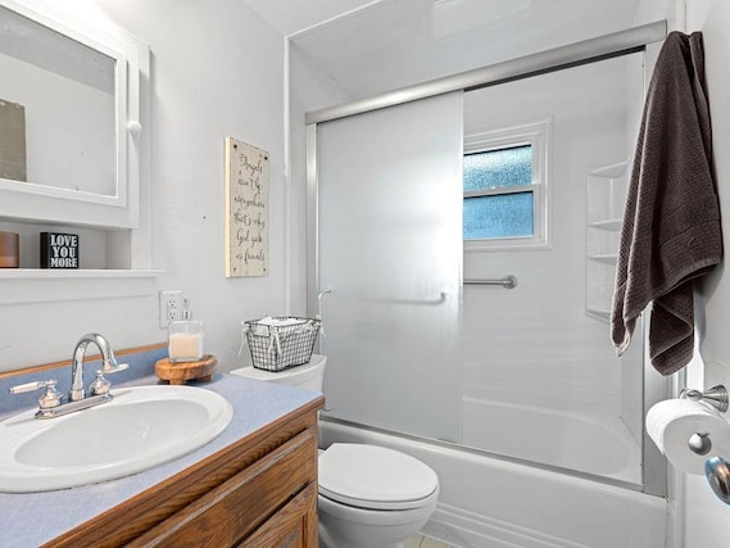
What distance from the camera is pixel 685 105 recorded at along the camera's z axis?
98cm

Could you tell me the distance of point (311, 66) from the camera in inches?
86.0

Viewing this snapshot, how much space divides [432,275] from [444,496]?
3.10ft

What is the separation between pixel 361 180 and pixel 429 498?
55.7 inches

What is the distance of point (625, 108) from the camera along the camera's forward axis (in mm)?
2109

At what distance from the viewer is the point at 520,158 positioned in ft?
8.04

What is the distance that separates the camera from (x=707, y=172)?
0.94 meters

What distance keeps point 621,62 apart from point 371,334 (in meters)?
2.00

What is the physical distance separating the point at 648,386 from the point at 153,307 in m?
1.73

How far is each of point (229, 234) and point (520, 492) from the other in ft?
5.09

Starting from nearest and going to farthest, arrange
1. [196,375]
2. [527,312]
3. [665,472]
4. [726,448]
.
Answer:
1. [726,448]
2. [196,375]
3. [665,472]
4. [527,312]

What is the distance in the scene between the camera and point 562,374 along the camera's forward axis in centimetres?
230

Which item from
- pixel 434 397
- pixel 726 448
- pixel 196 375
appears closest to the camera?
pixel 726 448

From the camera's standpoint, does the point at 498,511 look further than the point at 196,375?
Yes

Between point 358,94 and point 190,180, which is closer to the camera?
point 190,180

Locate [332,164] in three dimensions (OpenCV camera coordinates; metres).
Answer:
(-0.17, -0.58, 2.04)

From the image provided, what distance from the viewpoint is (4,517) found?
511 millimetres

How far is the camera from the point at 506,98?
2.45 meters

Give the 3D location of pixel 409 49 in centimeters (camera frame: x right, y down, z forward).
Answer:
(24, -121, 207)

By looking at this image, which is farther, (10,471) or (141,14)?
(141,14)

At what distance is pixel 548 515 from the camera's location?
1.46 m

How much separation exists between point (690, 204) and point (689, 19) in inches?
27.2

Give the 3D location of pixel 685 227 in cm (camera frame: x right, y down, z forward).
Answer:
(76, -11, 94)
